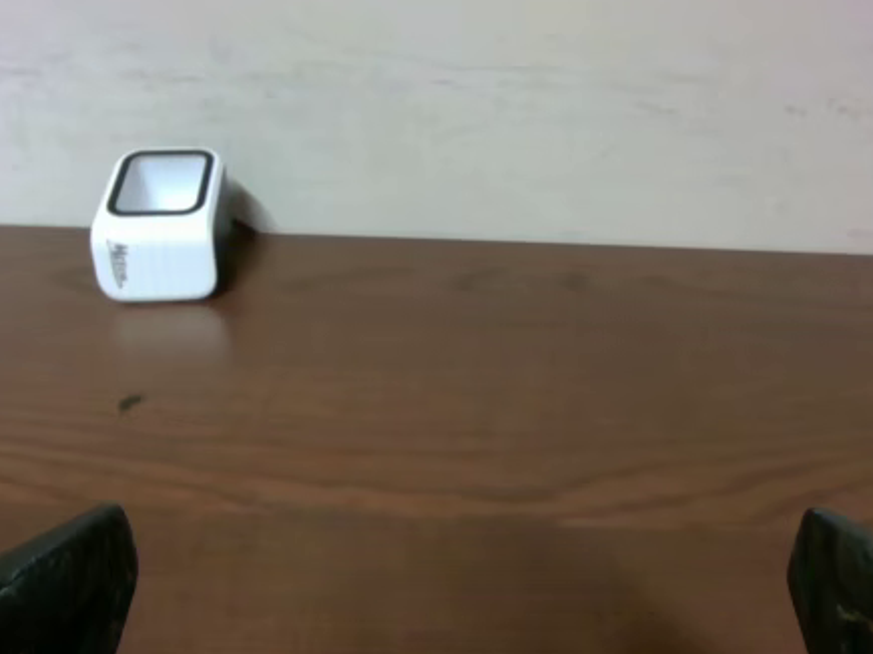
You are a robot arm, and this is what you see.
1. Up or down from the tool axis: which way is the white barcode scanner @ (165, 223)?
Down.
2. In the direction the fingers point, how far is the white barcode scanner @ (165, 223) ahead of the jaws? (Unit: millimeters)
389 millimeters.
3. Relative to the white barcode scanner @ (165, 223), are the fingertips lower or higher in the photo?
Lower.
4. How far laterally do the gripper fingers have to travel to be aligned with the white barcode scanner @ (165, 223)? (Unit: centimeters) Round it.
Left: 21 centimeters.
